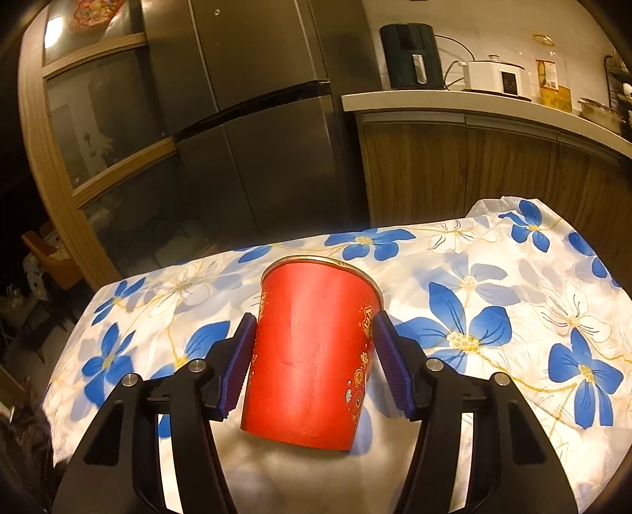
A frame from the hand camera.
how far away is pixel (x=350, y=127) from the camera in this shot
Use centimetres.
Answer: About 62 centimetres from the camera.
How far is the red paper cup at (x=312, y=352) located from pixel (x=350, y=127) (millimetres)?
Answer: They're about 680 millimetres apart.
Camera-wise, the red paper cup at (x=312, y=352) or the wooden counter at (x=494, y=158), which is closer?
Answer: The red paper cup sits closer.
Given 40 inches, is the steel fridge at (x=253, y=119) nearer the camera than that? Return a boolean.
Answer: True
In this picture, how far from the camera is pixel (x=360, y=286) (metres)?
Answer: That's 0.11 metres.
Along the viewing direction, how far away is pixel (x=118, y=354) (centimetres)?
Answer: About 17 centimetres.
